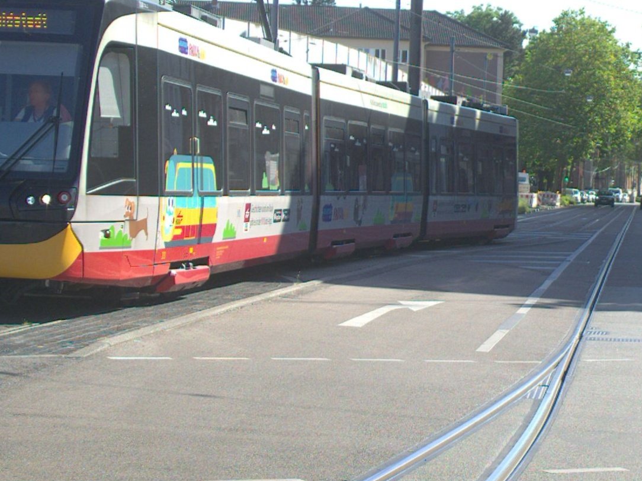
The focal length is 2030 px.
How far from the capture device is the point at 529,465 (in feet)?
39.8

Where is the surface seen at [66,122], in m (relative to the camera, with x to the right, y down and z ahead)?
(-2.67, -1.23, 21.31)

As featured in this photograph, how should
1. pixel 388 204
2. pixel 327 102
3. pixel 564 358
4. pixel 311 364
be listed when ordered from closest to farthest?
1. pixel 311 364
2. pixel 564 358
3. pixel 327 102
4. pixel 388 204

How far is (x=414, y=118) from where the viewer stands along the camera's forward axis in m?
40.1

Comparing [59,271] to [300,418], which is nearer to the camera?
[300,418]

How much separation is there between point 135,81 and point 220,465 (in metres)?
10.2

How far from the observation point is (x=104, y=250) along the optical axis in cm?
2001

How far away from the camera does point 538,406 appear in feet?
50.2

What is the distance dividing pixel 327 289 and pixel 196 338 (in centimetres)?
857

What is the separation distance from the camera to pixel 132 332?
66.6 ft

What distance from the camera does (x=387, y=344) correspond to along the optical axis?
1997cm

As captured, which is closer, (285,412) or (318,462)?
(318,462)

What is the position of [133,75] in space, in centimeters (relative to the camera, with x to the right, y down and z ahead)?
(-193, -169, 2098)

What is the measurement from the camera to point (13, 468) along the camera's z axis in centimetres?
1104

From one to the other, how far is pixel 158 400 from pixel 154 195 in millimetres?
6571

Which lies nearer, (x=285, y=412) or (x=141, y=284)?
(x=285, y=412)

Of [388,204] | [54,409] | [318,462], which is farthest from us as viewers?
[388,204]

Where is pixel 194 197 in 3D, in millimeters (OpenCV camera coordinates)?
(-1413, -477, 22754)

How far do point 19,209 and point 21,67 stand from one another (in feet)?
5.16

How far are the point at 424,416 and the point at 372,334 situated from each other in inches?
269

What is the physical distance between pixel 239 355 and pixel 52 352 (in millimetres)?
1625

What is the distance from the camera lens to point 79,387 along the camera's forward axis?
590 inches

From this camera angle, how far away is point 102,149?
20.1m
